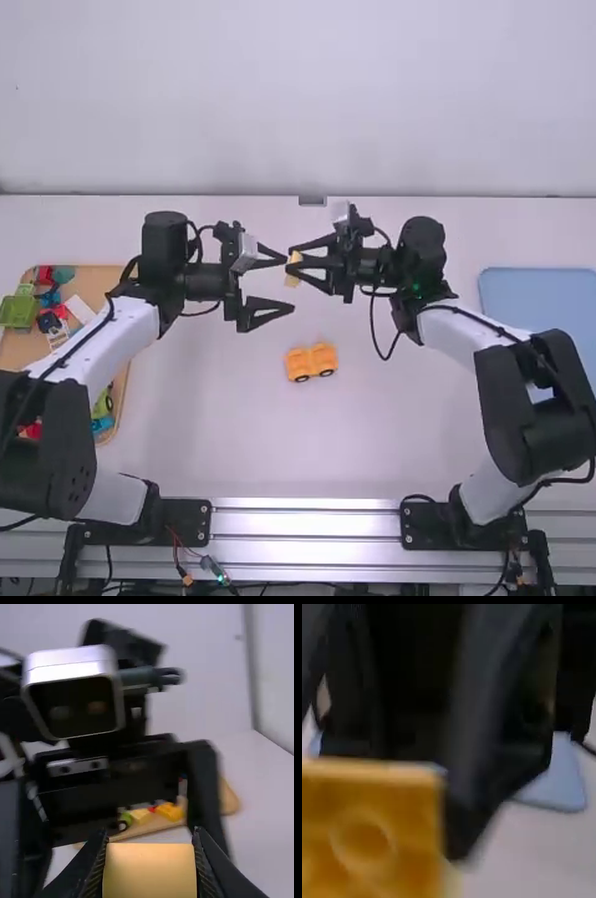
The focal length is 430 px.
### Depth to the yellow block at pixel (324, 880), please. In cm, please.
Its depth is about 7.4 centimetres.

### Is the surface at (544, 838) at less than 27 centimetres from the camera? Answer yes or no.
No.

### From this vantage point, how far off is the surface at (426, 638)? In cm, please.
It's about 13.2 centimetres away.

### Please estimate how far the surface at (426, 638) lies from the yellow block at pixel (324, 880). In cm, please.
The distance is about 8.3 centimetres.

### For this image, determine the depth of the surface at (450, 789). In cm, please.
Close to 6.5 centimetres.

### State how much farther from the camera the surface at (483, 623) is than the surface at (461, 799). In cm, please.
2.5 centimetres.

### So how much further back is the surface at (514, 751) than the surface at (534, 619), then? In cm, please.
The surface at (514, 751) is 2.5 centimetres farther back.

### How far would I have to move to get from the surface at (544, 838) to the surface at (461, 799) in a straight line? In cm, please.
It's about 47.0 centimetres.

